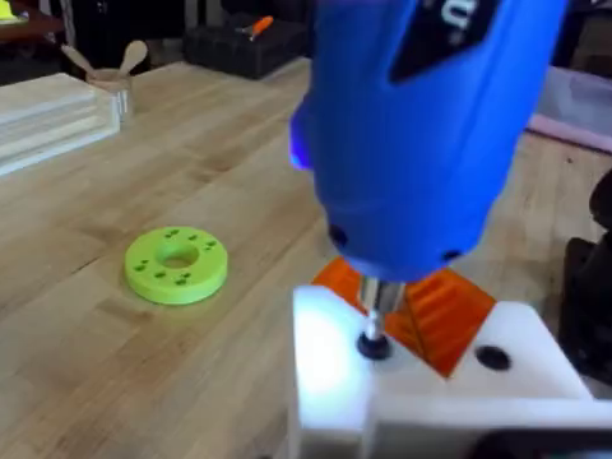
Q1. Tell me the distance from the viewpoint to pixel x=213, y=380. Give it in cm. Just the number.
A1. 32.7

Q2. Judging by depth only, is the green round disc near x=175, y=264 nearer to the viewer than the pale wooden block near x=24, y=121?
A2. yes

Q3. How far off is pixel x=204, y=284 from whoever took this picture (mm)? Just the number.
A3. 380

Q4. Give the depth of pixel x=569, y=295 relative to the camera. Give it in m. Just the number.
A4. 0.442

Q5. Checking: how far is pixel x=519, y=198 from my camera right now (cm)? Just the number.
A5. 61.3

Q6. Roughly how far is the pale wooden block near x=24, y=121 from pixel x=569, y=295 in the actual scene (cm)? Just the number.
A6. 60.2

